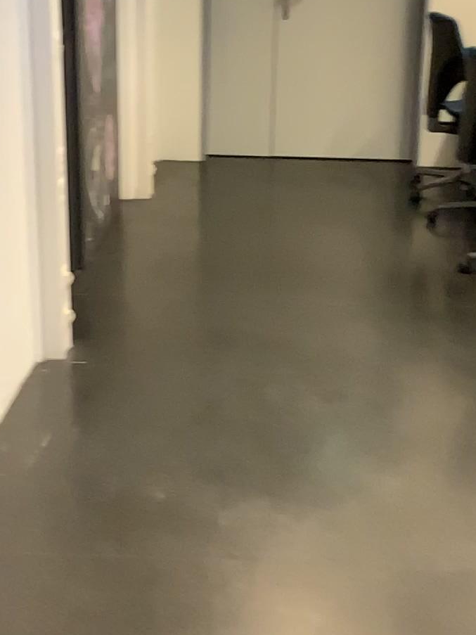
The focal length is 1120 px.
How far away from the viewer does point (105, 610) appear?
103 inches

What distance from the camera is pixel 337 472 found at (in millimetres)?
3245

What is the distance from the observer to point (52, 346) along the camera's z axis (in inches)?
156

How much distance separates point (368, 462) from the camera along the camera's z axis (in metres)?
3.31

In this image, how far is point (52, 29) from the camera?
3745 millimetres

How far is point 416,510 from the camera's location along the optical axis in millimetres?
3064

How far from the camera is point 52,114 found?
3.84 metres

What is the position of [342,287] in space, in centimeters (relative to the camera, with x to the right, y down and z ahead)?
(44, -12, 468)

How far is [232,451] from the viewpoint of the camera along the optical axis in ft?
11.0

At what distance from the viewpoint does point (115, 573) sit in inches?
109
